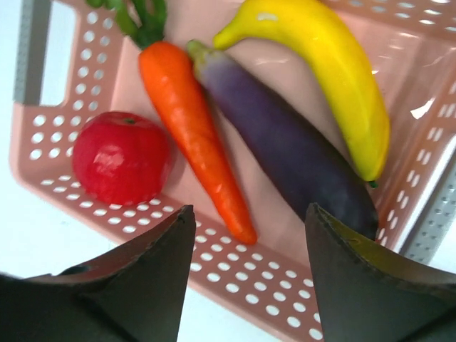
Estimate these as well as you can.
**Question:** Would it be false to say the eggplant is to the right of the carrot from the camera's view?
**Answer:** no

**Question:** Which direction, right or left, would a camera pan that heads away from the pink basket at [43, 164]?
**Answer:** right

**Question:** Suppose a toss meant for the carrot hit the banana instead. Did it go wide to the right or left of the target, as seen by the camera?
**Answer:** right

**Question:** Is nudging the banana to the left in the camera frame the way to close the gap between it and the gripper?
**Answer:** yes

